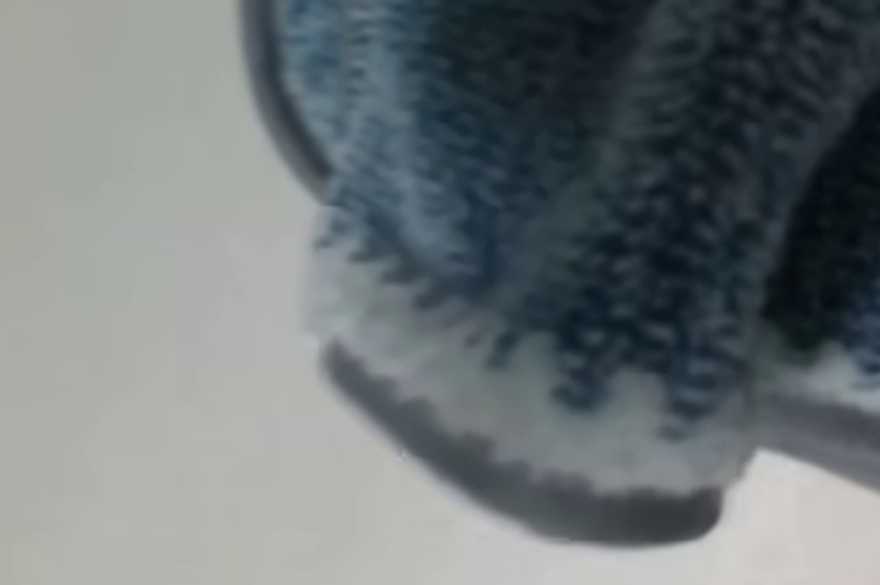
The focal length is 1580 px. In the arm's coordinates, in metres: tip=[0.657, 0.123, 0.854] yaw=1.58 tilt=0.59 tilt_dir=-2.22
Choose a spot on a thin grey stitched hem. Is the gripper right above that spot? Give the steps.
Thin grey stitched hem: at (560, 510)
Where the gripper would land: (487, 408)
Offset right in the image ≈ 0.008 m
Offset up in the image ≈ -0.007 m
Image right, in the arm's axes = (cos(yaw), sin(yaw)) = (cos(1.58), sin(1.58)) = (-0.009, 1.000)
Image up, in the arm's axes = (-sin(yaw), cos(yaw)) = (-1.000, -0.009)
Move = offset right × image right + offset up × image up = 0.008 × (-0.009, 1.000) + (-0.007) × (-1.000, -0.009) = (0.007, 0.008) m
Goal = tip + move = (0.657, 0.123) + (0.007, 0.008) = (0.664, 0.131) m
Length of the move = √(0.007² + 0.008²) = 0.011 m
Lined up (within 0.02 m)? 0.011 < 0.02, so yes
